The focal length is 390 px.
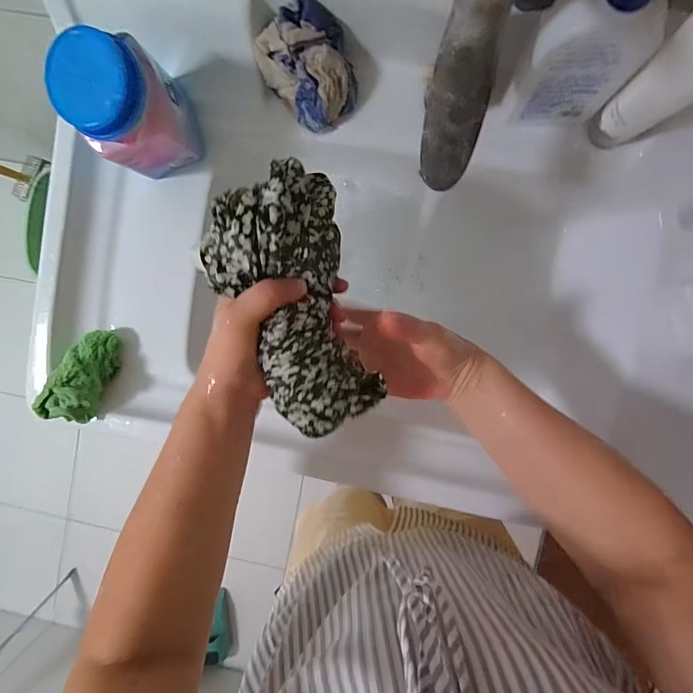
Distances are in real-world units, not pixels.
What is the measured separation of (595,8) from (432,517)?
55.3cm

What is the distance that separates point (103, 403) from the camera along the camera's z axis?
1.407ft

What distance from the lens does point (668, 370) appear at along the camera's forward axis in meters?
0.416

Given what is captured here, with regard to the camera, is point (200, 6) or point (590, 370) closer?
point (200, 6)

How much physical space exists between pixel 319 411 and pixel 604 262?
0.382 m

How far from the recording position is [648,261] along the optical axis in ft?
1.341

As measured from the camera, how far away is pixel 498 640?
0.884 feet

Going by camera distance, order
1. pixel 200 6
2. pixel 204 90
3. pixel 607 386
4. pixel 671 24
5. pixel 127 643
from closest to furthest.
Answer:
1. pixel 127 643
2. pixel 671 24
3. pixel 200 6
4. pixel 204 90
5. pixel 607 386

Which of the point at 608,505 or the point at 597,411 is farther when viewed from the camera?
the point at 597,411

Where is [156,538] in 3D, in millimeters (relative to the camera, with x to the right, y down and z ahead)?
(-133, 134, 272)

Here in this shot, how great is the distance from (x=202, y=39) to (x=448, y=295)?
1.268 ft

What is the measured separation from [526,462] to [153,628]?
306mm

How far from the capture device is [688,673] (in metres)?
0.198

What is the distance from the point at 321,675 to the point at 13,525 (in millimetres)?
1952

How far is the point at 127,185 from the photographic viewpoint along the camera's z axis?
43.0 centimetres

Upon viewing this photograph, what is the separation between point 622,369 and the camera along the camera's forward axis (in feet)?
1.435

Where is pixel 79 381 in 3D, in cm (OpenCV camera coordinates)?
(-28.0, 3.6, 40.8)

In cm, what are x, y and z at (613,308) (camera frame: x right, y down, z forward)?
(30.5, -4.4, 44.5)

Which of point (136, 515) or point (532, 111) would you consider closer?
point (136, 515)

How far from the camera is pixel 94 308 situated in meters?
0.445

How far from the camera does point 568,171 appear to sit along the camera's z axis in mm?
419

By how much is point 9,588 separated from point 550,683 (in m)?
2.126

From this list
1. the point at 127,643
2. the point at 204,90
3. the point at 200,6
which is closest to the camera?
the point at 127,643
